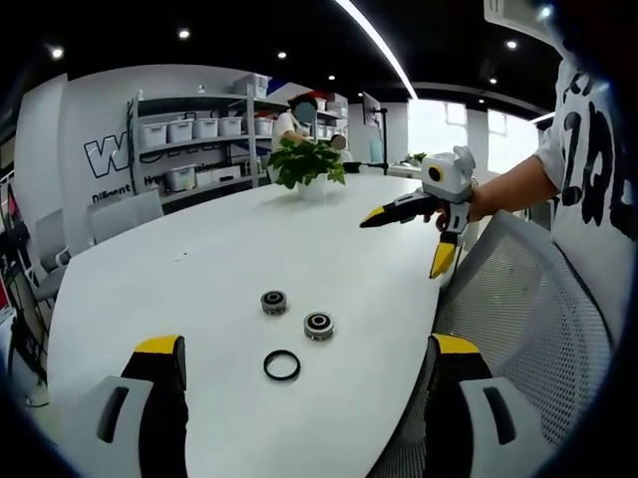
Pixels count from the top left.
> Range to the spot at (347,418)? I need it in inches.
Estimated at 6.3 inches.
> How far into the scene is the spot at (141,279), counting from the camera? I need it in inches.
The camera is 15.3 inches from the spot at (141,279).
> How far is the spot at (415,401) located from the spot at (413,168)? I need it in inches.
roughly 140.0 inches
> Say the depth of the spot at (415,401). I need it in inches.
The depth is 6.9 inches.
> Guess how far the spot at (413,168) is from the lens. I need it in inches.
Estimated at 120.9 inches.
